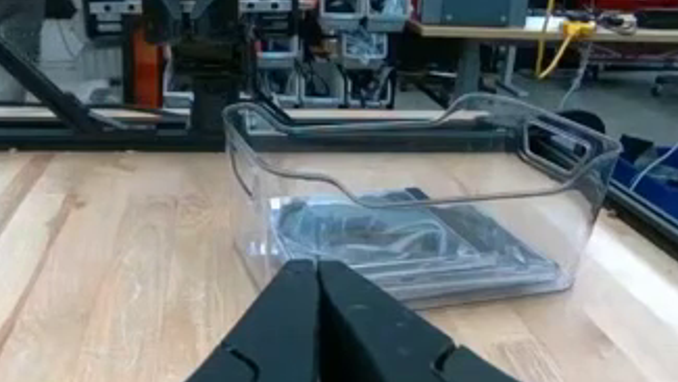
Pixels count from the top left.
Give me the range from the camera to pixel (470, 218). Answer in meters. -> The depth is 0.515 meters.
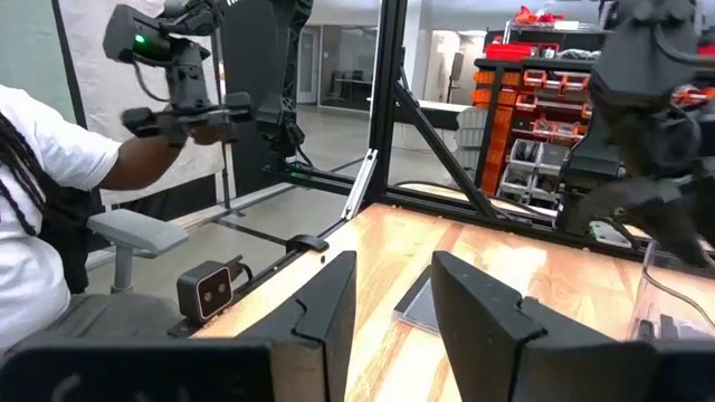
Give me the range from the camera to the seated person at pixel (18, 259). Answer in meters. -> The depth is 0.607 meters.
